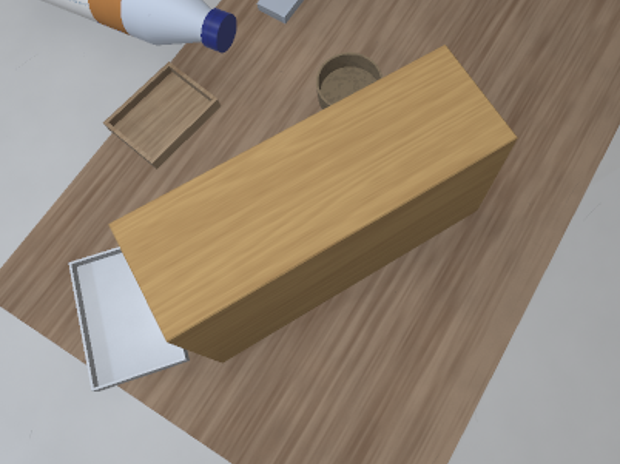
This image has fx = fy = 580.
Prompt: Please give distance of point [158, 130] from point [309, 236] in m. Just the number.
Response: 0.21

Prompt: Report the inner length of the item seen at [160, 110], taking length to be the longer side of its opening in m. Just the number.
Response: 0.06

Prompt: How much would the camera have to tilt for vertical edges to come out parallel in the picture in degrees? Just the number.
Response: 72

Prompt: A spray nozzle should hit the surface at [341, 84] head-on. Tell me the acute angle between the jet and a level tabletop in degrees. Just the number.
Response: 90

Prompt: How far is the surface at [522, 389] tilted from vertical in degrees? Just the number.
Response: 90

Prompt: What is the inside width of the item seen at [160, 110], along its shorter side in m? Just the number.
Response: 0.05

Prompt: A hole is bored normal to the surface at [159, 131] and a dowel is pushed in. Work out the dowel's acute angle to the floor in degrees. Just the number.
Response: 90

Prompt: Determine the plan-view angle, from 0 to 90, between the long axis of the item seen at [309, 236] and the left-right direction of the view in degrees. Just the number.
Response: 30

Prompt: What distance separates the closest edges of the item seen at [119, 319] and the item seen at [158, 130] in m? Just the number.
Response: 0.06

